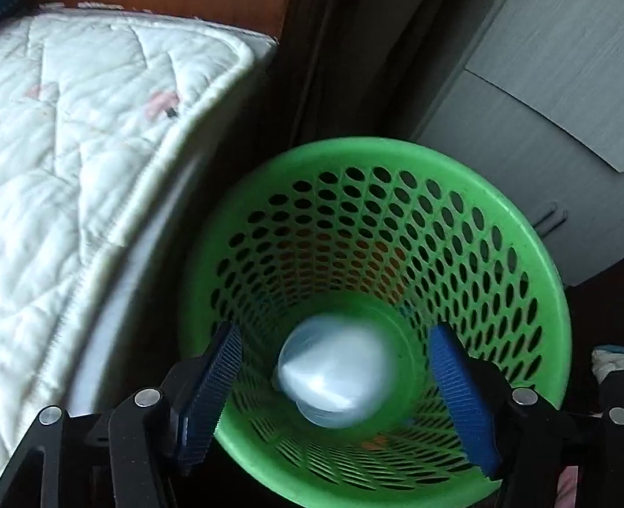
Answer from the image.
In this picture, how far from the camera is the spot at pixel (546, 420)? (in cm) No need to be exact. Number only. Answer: 6
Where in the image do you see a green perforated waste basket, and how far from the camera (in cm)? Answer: (536, 272), 24 centimetres
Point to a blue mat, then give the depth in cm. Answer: Blue mat not visible
